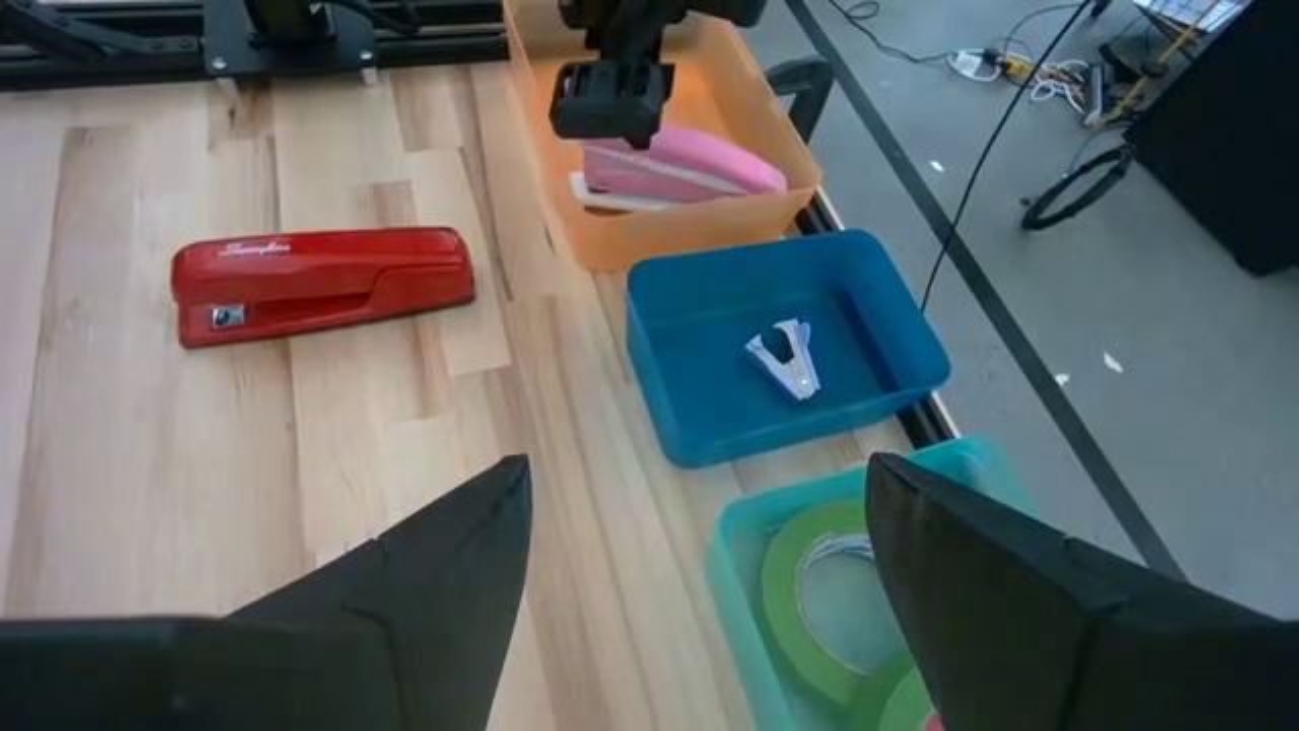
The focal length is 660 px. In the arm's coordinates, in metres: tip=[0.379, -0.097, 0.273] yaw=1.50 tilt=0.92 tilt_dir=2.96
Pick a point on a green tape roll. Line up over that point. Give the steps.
Green tape roll: pixel (833, 597)
Spot straight below the gripper: (586, 682)
Offset right in the picture: about 0.144 m
Offset up in the picture: about 0.048 m
Picture right, in the arm's axes = (cos(yaw), sin(yaw)) = (cos(1.50), sin(1.50)) = (0.071, 0.997)
Picture up, in the arm's axes = (-sin(yaw), cos(yaw)) = (-0.997, 0.071)
Move = offset right * picture right + offset up * picture up = 0.144 * (0.071, 0.997) + 0.048 * (-0.997, 0.071) = (-0.038, 0.147) m
Goal = tip + move = (0.379, -0.097) + (-0.038, 0.147) = (0.341, 0.050) m
Distance to move = sqrt((-0.038)^2 + 0.147^2) = 0.152 m
Lined up before moving (within 0.02 m)? 0.152 >= 0.02, so no
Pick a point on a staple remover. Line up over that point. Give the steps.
Staple remover: pixel (784, 360)
Spot straight below the gripper: (586, 682)
Offset right in the picture: about 0.130 m
Offset up in the picture: about 0.209 m
Picture right, in the arm's axes = (cos(yaw), sin(yaw)) = (cos(1.50), sin(1.50)) = (0.071, 0.997)
Picture up, in the arm's axes = (-sin(yaw), cos(yaw)) = (-0.997, 0.071)
Move = offset right * picture right + offset up * picture up = 0.130 * (0.071, 0.997) + 0.209 * (-0.997, 0.071) = (-0.199, 0.144) m
Goal = tip + move = (0.379, -0.097) + (-0.199, 0.144) = (0.180, 0.047) m
Distance to move = sqrt((-0.199)^2 + 0.144^2) = 0.246 m
Lined up before moving (within 0.02 m)? 0.246 >= 0.02, so no
